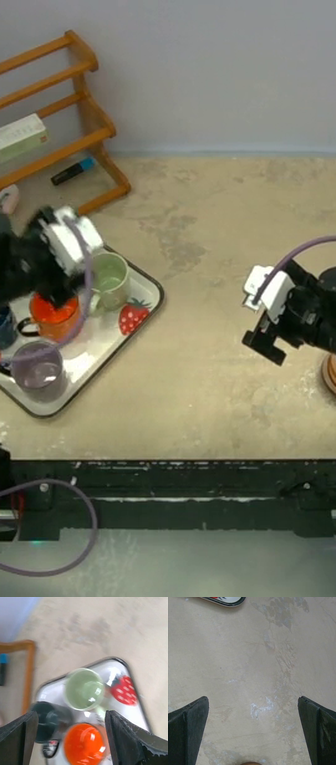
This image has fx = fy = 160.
Quick one: depth of the pale green cup at (83, 689)?

roughly 0.386 metres

With respect to the gripper, is the pale green cup at (83, 689) located on the left or on the right?

right

